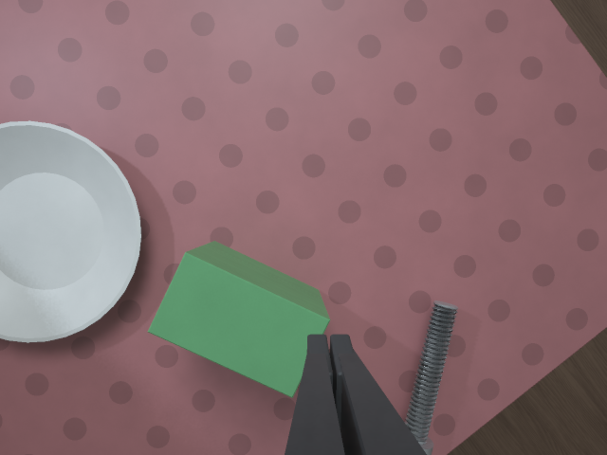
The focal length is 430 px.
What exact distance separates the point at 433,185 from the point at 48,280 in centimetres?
31.7

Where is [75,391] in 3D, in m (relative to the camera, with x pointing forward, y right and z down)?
(0.343, -0.184, 0.133)

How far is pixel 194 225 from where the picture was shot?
1.121 feet

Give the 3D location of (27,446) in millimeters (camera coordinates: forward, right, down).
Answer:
(344, -223, 177)

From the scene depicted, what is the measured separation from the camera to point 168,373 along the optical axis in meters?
0.345

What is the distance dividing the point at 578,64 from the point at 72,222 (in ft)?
1.399

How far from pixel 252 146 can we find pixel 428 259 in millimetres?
170

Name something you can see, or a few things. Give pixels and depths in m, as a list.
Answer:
- bolt (431,373): 0.329 m
- plate (61,232): 0.334 m
- box (241,316): 0.246 m

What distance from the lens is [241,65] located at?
13.33 inches

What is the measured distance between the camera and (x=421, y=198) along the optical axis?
34.7cm

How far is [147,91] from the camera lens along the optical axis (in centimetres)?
33.7

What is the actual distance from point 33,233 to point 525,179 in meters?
0.397

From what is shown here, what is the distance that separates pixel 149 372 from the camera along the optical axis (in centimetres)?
34.5

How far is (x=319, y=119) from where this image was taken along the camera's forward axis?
0.342 meters

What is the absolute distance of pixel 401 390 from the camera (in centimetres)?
35.3
